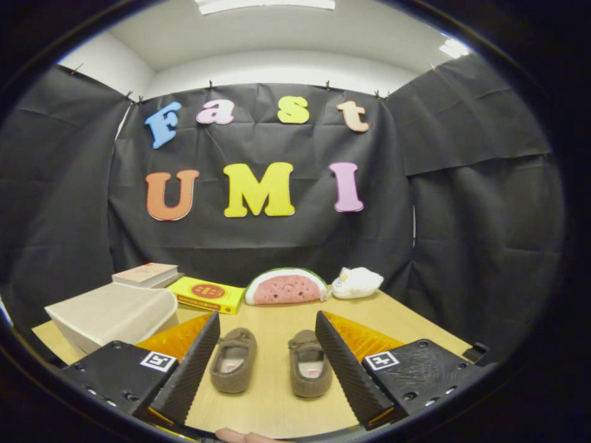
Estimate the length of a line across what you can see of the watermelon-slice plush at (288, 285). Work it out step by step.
True span: about 27.8 cm
Edges: (247, 288), (325, 283)
Apparent span = sqrt((325 - 247)^2 + (288 - 283)^2) = 78 px
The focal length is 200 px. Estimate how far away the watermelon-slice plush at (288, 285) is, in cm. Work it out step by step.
Depth = focal length * true span / apparent span = 200 * 27.8 / 78 = 71.3 cm
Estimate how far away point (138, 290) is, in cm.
36.8
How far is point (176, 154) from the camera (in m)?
1.01
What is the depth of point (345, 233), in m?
1.01
